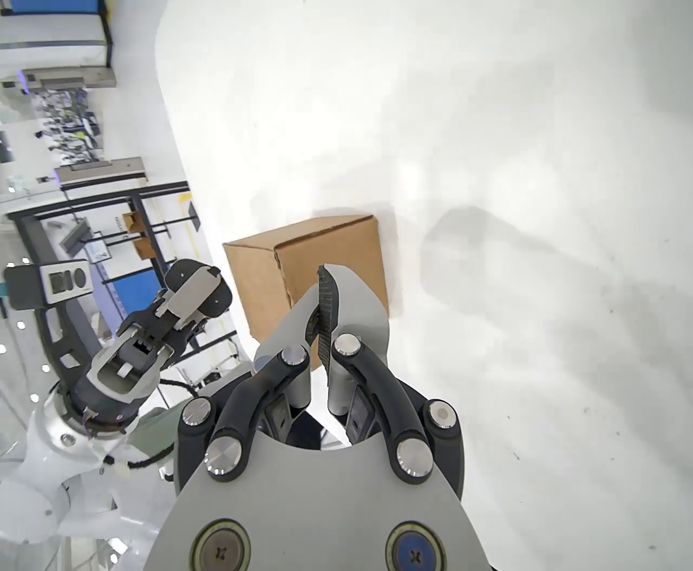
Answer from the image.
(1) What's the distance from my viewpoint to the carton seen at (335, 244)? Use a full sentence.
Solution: From the lens, the carton seen at (335, 244) is about 16 centimeters away.
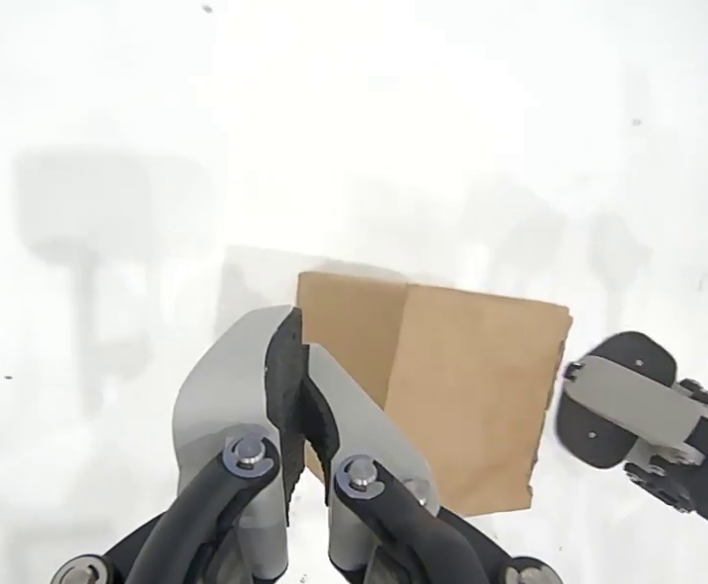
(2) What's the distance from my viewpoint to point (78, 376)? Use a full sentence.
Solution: From the lens, point (78, 376) is about 16 centimeters away.
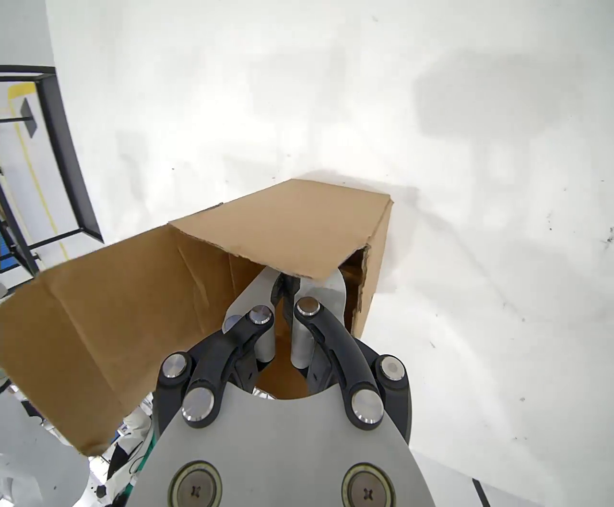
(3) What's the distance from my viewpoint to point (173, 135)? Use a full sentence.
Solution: From the lens, point (173, 135) is about 23 centimeters away.
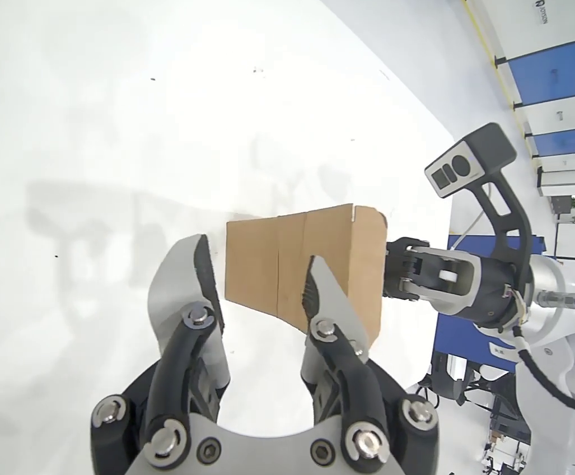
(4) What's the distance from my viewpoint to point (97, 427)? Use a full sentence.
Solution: From the lens, point (97, 427) is about 6 centimeters away.
